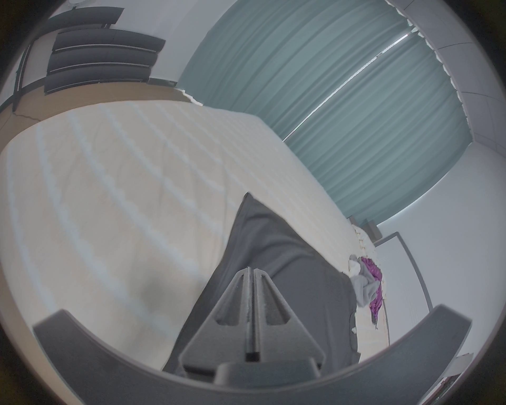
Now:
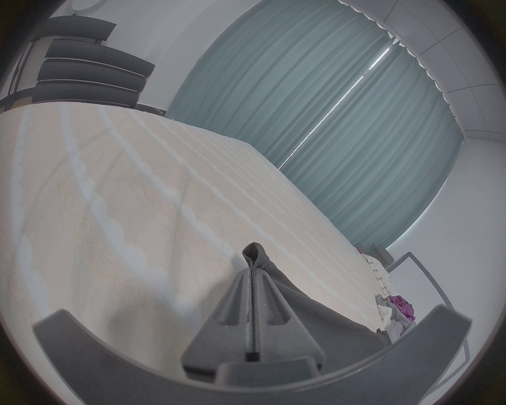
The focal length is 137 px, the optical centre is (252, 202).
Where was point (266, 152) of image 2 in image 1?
[273, 124]
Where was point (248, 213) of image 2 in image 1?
[254, 173]
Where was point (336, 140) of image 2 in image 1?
[340, 117]
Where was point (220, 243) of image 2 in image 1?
[240, 183]
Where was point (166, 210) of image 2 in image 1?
[217, 168]
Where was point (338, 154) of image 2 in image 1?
[340, 131]
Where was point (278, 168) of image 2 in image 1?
[283, 139]
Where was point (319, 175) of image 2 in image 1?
[320, 149]
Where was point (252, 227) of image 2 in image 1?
[255, 180]
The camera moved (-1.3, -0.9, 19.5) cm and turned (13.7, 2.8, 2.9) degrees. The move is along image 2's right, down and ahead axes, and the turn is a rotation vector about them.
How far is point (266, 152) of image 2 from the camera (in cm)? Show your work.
In image 1: (273, 124)
Lens distortion: too large to triangulate
Estimated depth ≈ 131.2 cm
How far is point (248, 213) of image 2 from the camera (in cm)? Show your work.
In image 1: (254, 173)
Lens distortion: small
Corrected for the turn = (254, 173) rotated by (-13.7, -2.8, -2.9) degrees = (247, 206)
Parallax in y = 206 − 213 = -7 px, too small to triangulate
Estimated depth ≈ 24.6 cm
